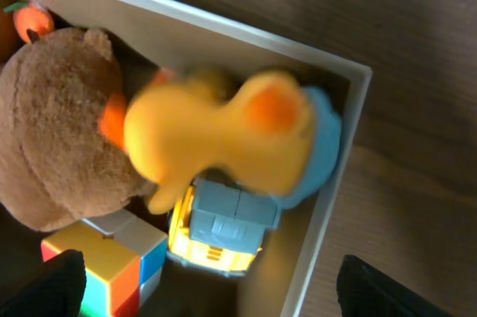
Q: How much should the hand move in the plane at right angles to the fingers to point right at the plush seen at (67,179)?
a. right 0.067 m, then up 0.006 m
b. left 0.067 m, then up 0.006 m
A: b.
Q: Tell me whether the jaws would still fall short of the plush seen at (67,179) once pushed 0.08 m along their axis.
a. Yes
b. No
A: b.
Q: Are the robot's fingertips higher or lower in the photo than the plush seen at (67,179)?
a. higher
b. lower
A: b.
